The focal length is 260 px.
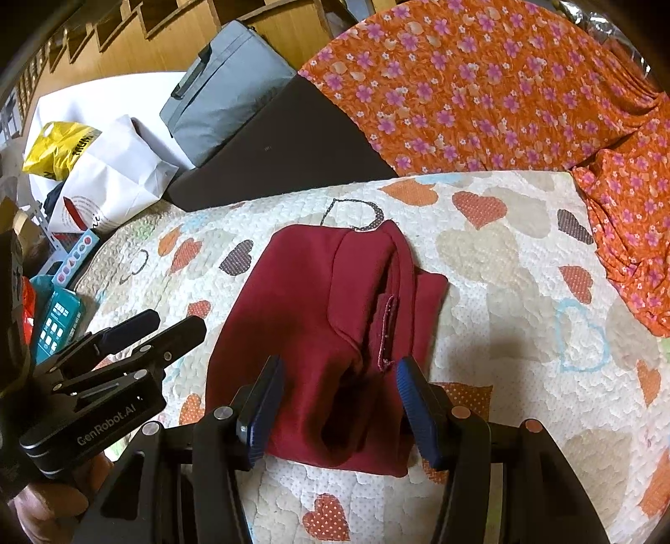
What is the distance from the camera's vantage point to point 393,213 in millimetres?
374

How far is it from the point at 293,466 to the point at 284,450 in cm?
6.8

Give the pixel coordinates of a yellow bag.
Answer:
[58, 147]

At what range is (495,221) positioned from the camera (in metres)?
0.318

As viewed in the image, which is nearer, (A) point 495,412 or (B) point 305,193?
(A) point 495,412

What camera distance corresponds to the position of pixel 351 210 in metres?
0.403

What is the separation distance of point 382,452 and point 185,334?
14.6cm

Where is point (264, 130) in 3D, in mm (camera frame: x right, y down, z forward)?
(-152, -346, 450)

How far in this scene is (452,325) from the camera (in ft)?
0.813

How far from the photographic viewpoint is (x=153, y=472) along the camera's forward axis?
1.62 inches

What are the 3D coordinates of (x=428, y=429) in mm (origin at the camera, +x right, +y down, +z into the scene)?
(28, 41, 68)

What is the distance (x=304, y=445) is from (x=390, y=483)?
0.318 feet

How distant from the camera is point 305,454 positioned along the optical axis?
0.135 meters

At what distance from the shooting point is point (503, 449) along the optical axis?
0.054 meters

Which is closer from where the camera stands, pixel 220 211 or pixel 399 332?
pixel 399 332

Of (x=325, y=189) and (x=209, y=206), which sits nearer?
(x=325, y=189)

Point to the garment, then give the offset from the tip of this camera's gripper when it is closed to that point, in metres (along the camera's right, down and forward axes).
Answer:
[318, 335], offset (-0.015, -0.004, 0.069)

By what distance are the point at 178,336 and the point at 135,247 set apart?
65.7 centimetres

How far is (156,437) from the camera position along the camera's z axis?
5.4cm
